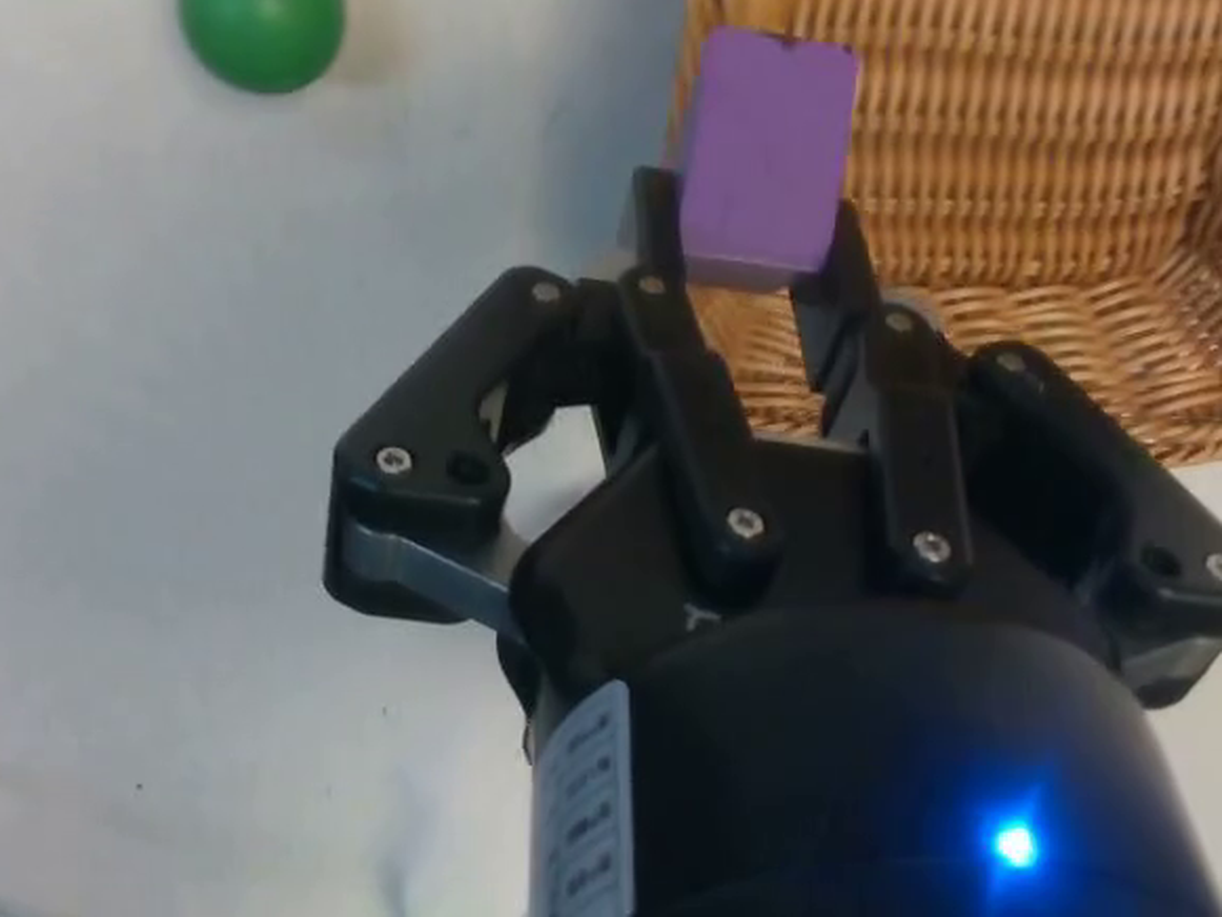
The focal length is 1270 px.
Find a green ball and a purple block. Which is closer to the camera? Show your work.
Green ball: pixel (259, 5), depth ~ 32.5 cm
Purple block: pixel (764, 156), depth ~ 21.1 cm
Compare the depths: 21.1 < 32.5
Closer to the camera: purple block
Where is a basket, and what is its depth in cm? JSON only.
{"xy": [1012, 95], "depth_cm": 35.8}
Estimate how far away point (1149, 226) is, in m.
0.384
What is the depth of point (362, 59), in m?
0.372
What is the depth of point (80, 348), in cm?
44.1
